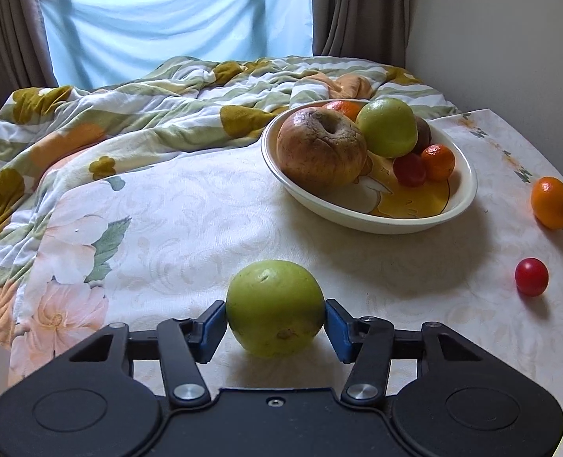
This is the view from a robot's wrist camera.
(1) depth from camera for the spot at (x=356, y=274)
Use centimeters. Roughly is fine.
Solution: The camera is 19 cm from the spot at (x=356, y=274).
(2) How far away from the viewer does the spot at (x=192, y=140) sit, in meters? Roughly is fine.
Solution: 0.62 m or so.
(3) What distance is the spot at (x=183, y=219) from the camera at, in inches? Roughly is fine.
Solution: The depth is 9 in.
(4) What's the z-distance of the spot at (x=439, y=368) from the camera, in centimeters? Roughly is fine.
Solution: 6 cm or so.
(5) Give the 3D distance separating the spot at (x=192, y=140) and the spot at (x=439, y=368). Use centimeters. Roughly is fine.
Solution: Roughly 65 cm.
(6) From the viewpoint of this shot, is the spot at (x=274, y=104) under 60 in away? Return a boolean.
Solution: true
